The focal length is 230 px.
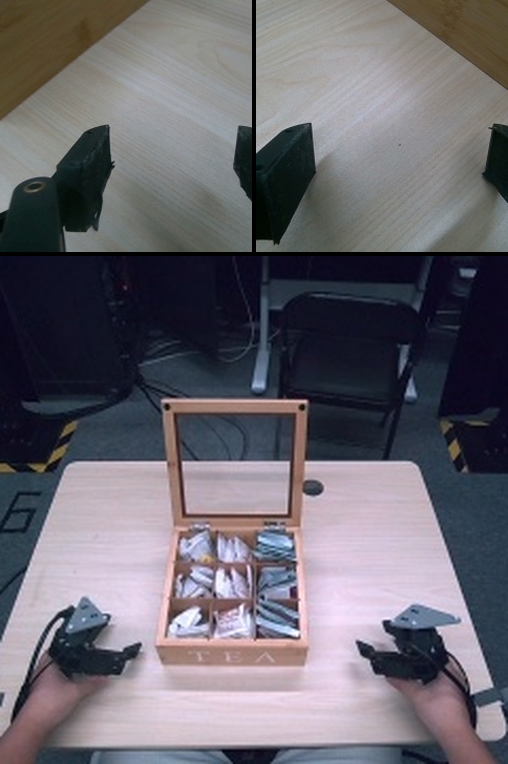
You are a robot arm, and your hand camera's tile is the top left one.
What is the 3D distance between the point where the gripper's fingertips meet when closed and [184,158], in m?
0.023

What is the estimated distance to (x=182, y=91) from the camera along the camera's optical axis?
0.500ft

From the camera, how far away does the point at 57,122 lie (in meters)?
0.151

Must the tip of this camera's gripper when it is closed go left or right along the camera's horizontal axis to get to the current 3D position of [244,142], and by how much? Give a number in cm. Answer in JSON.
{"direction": "right", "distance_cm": 2.4}

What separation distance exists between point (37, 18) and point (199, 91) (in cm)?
11.0

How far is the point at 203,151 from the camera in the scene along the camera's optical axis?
5.05 inches

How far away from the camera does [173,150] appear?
0.131 m

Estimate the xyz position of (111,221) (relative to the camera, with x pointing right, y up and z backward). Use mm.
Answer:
(-7, -48, -115)

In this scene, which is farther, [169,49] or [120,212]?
[169,49]

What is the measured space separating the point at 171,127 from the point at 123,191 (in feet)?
0.158

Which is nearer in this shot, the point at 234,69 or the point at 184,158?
the point at 184,158

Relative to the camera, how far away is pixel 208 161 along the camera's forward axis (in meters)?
0.125

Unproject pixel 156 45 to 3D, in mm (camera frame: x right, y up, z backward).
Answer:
(24, 64, -179)

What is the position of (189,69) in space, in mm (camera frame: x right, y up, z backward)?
(46, 41, -162)

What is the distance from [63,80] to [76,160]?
0.364 ft

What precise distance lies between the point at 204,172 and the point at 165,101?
0.053 m

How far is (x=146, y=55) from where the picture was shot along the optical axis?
0.174 m

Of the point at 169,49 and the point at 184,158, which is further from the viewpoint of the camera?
the point at 169,49

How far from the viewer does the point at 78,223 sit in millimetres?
71

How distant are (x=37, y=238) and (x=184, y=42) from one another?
16.9cm

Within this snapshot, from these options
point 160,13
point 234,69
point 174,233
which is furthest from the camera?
point 160,13

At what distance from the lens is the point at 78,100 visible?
158 mm

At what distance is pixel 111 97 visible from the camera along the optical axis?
0.157 m

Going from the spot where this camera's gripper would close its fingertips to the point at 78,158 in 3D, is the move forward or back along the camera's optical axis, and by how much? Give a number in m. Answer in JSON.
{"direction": "back", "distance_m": 0.038}

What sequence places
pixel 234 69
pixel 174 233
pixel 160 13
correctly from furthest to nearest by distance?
pixel 160 13 → pixel 234 69 → pixel 174 233

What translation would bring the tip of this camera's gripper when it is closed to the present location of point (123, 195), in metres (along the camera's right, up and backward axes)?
(-0.023, -0.028, -0.011)

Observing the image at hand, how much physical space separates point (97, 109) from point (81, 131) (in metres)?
0.018
